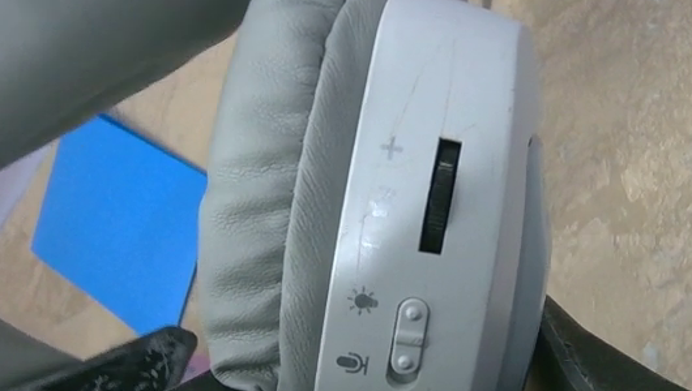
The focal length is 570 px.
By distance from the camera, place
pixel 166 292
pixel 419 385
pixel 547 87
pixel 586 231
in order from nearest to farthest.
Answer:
1. pixel 419 385
2. pixel 586 231
3. pixel 547 87
4. pixel 166 292

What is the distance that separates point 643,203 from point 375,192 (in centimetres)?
23.6

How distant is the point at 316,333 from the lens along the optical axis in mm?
84

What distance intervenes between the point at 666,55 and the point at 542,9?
0.08 metres

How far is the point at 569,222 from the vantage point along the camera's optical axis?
293 millimetres

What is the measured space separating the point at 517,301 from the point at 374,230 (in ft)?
0.09

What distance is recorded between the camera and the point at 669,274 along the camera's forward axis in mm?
258

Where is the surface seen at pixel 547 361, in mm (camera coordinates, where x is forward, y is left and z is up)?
(89, -33, -28)

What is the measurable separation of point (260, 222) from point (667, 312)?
244mm

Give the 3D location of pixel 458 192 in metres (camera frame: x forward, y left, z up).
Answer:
(0.083, -0.017, 0.000)

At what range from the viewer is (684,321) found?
25.1 centimetres

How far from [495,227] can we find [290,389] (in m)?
0.04

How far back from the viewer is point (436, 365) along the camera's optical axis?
0.266ft

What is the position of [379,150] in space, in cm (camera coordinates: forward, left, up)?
(8.5, -0.5, 0.7)

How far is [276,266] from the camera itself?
0.297 feet

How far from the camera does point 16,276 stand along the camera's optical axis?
2.269 feet

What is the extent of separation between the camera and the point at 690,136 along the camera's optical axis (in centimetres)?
25.8

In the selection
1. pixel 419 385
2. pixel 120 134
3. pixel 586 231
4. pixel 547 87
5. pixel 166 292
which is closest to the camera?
pixel 419 385

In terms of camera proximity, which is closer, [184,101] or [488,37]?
[488,37]

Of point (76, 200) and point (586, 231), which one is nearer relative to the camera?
point (586, 231)

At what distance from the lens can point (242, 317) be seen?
0.09 metres

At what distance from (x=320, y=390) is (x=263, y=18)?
0.06m

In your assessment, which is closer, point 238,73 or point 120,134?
point 238,73
